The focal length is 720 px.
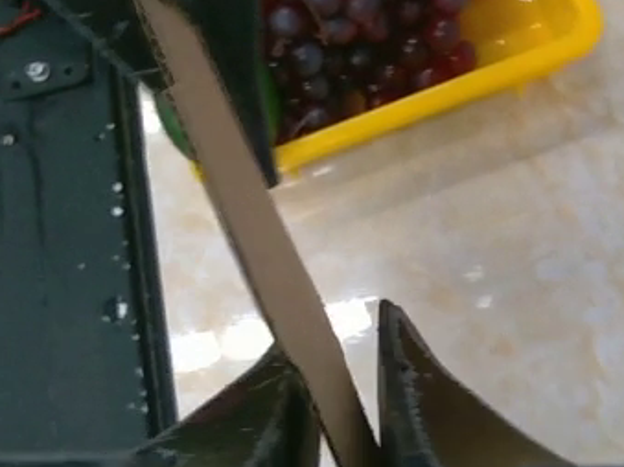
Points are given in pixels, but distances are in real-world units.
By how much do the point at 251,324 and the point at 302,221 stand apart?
0.074m

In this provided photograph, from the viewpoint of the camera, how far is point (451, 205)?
44.7 centimetres

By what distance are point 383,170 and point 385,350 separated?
34.7cm

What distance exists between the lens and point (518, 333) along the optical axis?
0.424m

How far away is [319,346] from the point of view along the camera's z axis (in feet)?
0.378

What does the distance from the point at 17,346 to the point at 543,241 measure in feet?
1.149

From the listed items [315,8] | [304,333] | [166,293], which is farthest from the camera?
[166,293]

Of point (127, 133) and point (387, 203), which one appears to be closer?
point (387, 203)

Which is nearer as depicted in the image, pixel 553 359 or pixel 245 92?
pixel 245 92

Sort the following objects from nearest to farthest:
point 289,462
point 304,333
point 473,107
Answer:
point 289,462 < point 304,333 < point 473,107

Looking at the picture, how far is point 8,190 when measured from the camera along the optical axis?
0.518 metres

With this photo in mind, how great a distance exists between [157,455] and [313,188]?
1.302ft

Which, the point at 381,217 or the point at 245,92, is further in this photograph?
the point at 381,217

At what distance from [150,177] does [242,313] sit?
0.115m

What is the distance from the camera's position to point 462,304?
1.427 feet

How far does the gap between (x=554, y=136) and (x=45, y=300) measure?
35.1cm

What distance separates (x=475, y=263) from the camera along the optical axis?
43.7cm

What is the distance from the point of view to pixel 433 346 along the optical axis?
0.435m

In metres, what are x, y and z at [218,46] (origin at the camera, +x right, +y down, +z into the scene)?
(-0.018, -0.037, 0.145)

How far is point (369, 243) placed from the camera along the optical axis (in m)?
0.456

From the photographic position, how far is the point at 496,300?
1.412ft

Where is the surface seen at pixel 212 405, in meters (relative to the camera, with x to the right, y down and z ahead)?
(-0.013, 0.022, 0.095)

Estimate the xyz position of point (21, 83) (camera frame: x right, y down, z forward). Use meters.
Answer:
(-0.205, -0.107, 0.526)
